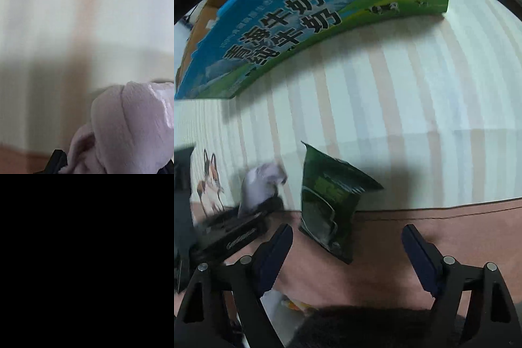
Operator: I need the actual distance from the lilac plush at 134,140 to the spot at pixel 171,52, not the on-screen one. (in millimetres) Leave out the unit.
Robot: 58
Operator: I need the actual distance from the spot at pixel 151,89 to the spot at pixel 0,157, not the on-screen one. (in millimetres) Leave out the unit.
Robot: 118
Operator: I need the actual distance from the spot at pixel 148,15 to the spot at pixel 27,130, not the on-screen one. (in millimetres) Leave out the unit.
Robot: 106
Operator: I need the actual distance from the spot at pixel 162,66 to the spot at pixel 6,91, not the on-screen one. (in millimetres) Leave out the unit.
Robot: 99
